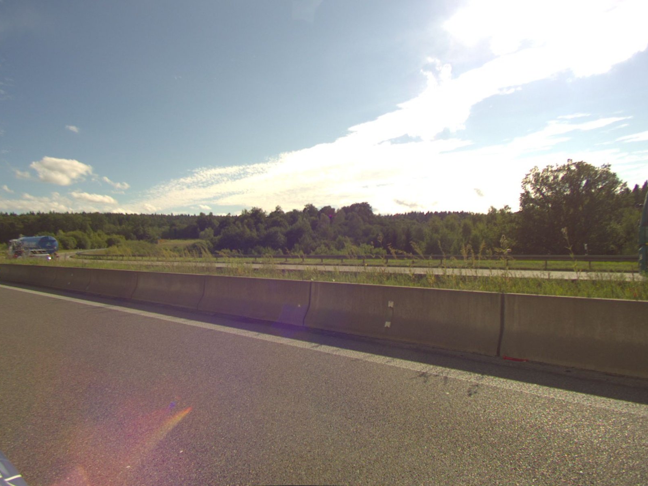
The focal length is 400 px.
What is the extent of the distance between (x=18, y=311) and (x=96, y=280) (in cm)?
399

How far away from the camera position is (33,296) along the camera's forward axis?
13.4 m

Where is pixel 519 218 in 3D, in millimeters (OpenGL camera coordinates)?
(28304, 3428, -60594)

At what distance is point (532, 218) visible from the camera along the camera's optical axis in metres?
59.5

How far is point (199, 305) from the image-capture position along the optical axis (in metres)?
9.79

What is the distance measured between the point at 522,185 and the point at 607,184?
10787 millimetres

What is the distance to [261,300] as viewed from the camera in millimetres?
8617

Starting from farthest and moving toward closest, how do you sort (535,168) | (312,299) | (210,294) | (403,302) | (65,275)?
(535,168), (65,275), (210,294), (312,299), (403,302)

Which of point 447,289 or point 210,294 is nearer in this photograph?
point 447,289

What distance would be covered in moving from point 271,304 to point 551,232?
55.1 metres

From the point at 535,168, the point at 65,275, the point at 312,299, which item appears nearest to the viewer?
the point at 312,299

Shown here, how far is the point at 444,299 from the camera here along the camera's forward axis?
6.27 metres

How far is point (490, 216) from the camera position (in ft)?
260

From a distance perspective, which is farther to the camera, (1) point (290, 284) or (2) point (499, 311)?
(1) point (290, 284)

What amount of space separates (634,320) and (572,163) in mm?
61553

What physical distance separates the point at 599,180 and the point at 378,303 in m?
62.6

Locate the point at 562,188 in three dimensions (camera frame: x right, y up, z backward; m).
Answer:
(33.81, 7.49, -59.59)

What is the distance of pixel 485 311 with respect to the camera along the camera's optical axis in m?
5.87

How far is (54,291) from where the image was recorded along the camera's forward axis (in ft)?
49.7

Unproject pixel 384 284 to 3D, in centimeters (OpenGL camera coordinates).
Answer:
(105, -71, -718)

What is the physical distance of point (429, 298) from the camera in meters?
6.39

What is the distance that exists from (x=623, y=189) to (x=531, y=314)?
6150cm

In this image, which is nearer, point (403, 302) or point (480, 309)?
point (480, 309)
